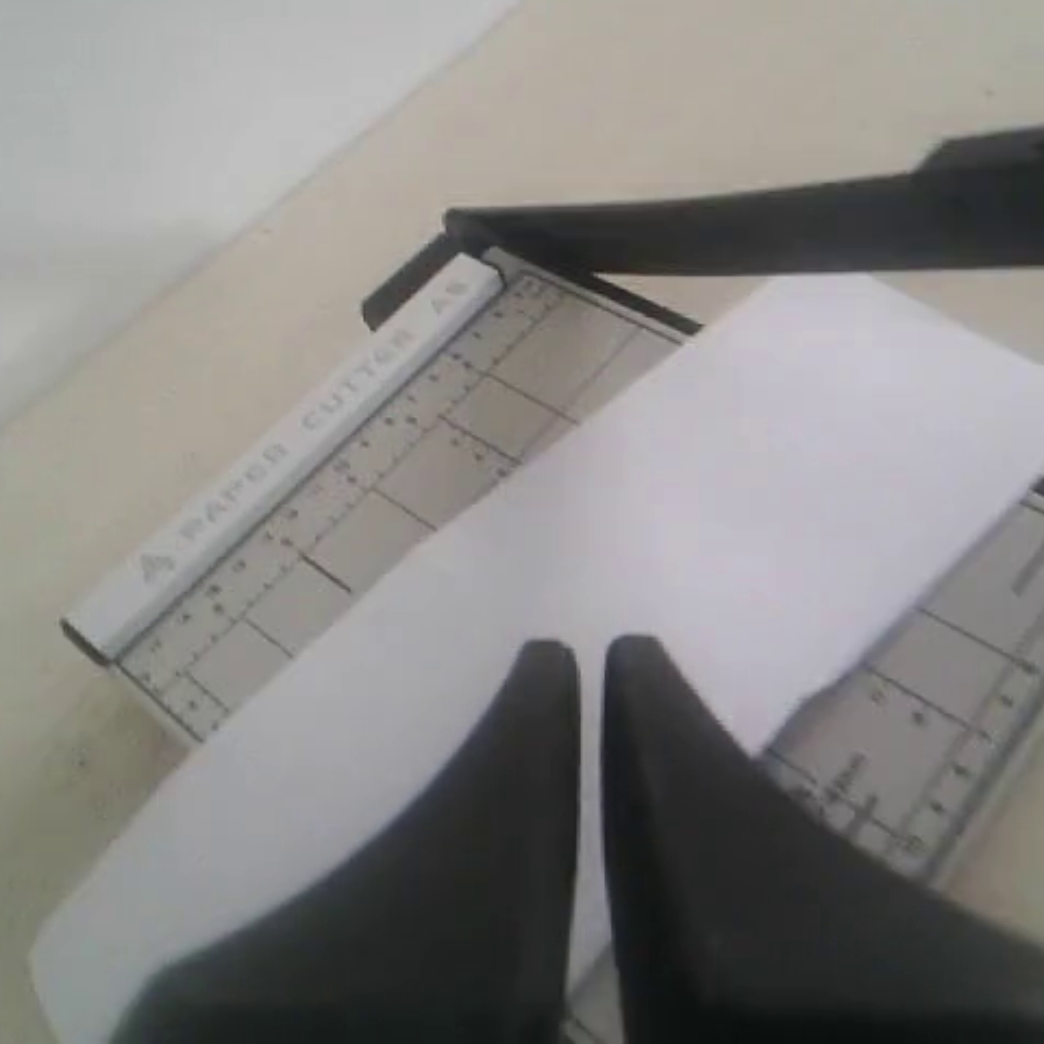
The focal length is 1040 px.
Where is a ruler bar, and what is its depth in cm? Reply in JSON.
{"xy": [205, 531], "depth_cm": 30.3}
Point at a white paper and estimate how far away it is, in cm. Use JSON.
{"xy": [794, 477], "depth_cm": 28.7}
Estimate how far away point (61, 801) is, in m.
0.31
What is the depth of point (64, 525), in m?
0.38
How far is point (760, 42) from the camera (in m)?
0.46
